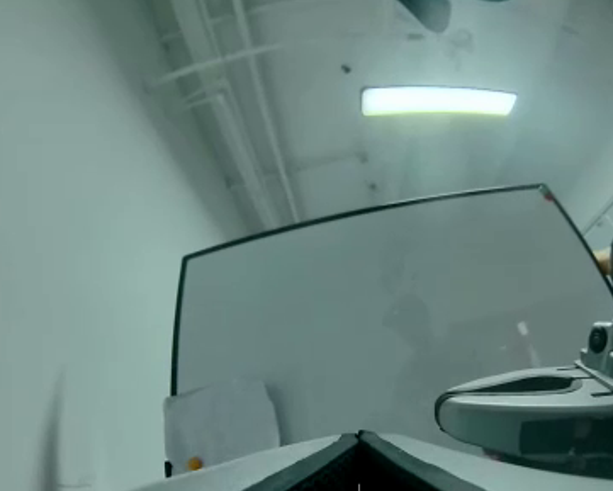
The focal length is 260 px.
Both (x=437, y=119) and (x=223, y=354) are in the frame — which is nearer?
(x=223, y=354)

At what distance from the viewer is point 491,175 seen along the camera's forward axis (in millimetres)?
2833

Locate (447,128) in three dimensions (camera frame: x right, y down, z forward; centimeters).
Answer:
(139.7, -128.3, 242.3)

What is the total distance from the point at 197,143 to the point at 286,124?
79.0 centimetres

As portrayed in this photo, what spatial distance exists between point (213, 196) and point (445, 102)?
1953 millimetres

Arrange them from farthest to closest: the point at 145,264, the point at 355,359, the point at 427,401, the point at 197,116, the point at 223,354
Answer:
the point at 197,116
the point at 145,264
the point at 223,354
the point at 355,359
the point at 427,401

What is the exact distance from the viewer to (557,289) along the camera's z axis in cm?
45.9

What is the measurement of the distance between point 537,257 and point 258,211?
2431 mm

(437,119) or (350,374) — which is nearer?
(350,374)

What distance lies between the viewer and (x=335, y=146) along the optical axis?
2.60 m

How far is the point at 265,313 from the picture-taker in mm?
609

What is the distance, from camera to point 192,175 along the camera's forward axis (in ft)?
6.45

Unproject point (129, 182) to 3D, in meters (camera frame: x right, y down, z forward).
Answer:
(-0.882, -0.345, 1.225)

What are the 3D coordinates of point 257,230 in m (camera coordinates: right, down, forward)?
(-0.596, -0.192, 3.194)

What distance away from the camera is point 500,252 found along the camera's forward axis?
56.0cm

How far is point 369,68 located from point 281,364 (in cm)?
241.9

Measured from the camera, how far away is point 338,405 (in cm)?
43.7

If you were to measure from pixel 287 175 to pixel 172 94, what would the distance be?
1.34 meters

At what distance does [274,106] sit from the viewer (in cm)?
226.5

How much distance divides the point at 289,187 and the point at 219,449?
2474 mm

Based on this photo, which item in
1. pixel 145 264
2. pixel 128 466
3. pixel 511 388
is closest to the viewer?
pixel 511 388

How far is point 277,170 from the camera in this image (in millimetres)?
2652

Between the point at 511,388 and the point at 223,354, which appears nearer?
the point at 511,388
